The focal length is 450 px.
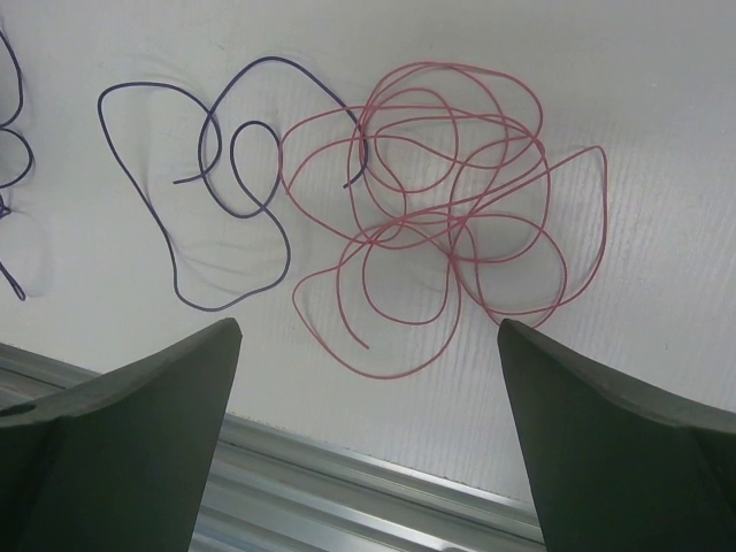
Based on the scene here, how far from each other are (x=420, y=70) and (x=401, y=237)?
0.087 m

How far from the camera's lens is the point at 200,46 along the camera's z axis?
0.872 ft

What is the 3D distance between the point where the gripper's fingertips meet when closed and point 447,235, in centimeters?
10.9

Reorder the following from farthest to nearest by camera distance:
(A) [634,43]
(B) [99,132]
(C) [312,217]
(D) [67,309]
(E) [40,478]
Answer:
(D) [67,309], (B) [99,132], (C) [312,217], (A) [634,43], (E) [40,478]

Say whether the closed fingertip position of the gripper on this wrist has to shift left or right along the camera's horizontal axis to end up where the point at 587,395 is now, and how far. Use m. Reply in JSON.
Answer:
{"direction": "right", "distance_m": 0.045}

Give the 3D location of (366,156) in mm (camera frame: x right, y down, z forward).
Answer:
(-3, -65, 244)

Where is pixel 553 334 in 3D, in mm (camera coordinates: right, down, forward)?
(95, 30, 235)

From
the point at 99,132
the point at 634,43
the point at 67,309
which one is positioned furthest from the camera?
the point at 67,309

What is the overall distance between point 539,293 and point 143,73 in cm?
27.1

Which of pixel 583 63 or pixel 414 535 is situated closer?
pixel 583 63

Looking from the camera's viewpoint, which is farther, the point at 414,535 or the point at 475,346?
the point at 414,535

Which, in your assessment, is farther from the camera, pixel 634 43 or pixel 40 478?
pixel 634 43

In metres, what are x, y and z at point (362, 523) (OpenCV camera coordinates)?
(-0.006, 0.162, 0.292)

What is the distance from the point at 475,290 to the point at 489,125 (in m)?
0.085

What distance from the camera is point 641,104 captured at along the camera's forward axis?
207mm

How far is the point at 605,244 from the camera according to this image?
220 millimetres

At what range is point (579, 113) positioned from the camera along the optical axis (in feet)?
0.704

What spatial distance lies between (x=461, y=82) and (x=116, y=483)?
0.221 metres

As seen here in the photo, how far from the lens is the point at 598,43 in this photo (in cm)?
20.9

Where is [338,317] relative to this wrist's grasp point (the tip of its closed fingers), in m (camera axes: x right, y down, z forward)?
(-0.019, 0.007, 0.120)

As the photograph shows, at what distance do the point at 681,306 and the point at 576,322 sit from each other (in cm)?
4.7

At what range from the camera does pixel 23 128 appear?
0.309 meters

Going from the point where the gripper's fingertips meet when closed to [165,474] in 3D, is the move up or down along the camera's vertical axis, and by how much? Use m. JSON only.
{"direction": "down", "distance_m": 0.026}

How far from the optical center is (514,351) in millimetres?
136

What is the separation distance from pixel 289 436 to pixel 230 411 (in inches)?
1.76

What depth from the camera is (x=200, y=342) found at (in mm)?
119

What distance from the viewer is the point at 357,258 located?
10.19 inches
